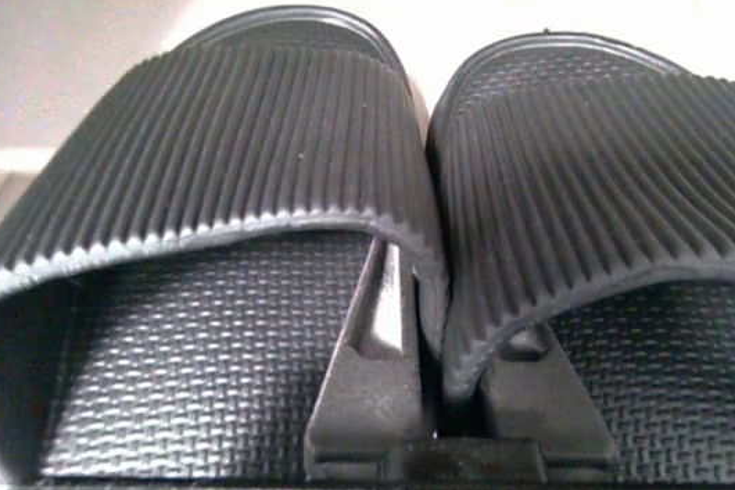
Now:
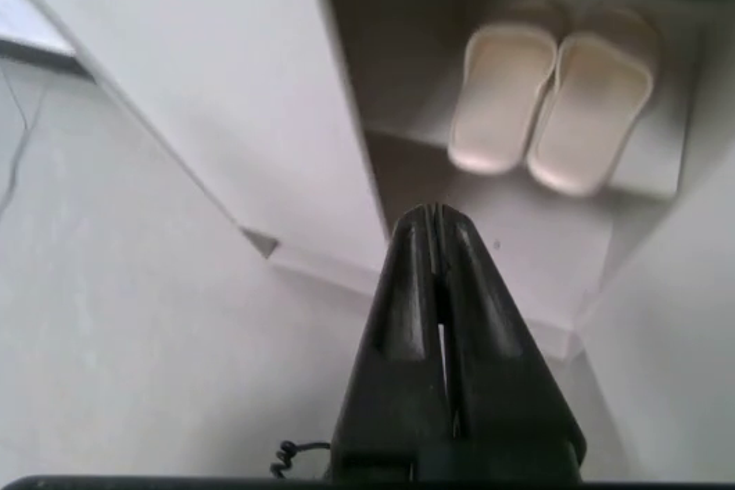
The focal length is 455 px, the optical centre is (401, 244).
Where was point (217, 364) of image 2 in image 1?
out of view
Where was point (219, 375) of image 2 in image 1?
out of view
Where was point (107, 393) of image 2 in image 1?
out of view
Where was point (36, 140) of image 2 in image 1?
out of view
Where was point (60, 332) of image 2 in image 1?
out of view
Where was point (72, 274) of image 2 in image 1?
out of view
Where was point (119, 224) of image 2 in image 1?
out of view
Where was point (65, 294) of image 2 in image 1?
out of view
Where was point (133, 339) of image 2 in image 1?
out of view
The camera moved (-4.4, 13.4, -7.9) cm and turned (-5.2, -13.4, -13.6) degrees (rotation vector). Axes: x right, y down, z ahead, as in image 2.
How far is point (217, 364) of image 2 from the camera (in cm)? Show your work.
Same point in image 1: out of view, so can't triangulate
Estimated depth ≈ 80.7 cm
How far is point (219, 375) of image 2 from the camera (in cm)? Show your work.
Same point in image 1: out of view, so can't triangulate
Estimated depth ≈ 80.1 cm
